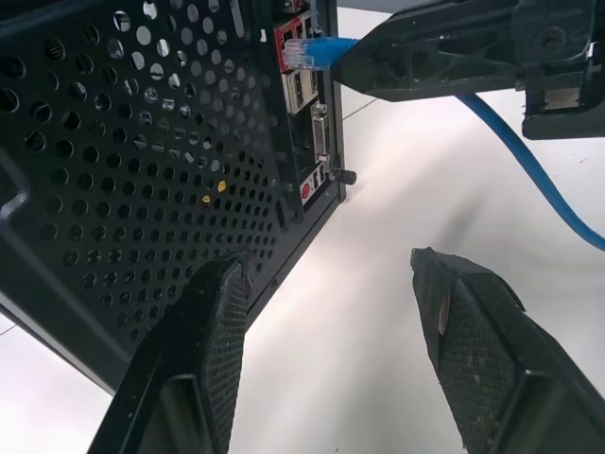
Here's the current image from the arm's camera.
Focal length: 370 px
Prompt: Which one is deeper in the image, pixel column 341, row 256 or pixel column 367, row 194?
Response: Pixel column 367, row 194.

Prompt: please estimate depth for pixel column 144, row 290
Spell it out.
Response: Thirteen centimetres.

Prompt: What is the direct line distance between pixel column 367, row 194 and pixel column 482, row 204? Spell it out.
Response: Eight centimetres.

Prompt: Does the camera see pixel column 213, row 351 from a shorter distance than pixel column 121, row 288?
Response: Yes.

